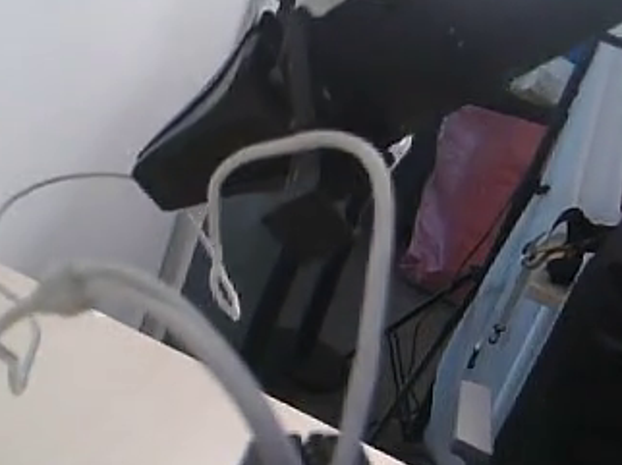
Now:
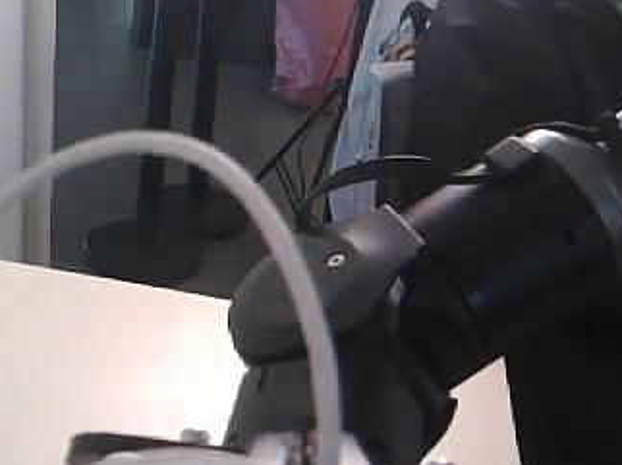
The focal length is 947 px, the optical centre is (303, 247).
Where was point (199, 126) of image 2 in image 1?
[326, 278]
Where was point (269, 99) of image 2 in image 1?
[395, 274]
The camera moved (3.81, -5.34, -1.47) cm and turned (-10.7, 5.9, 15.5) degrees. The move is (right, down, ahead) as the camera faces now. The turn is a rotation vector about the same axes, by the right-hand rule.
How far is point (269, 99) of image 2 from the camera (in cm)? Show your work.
Same point in image 1: (395, 274)
Lens distortion: small
Corrected for the turn = (395, 274) rotated by (10.7, -5.9, -15.5) degrees = (279, 85)
Disparity in y = 85 − 99 = -14 px
Pixels from centre = 85 − 247 = -162 px
Depth = (focal length × move down − pixels from centre × move ahead) ÷ disparity = (947 × (-5.34) − (-162) × (-1.47)) ÷ (-14) = (-5056.98 − 238.14) ÷ (-14) = -5295.12 ÷ (-14) = 378.2 cm
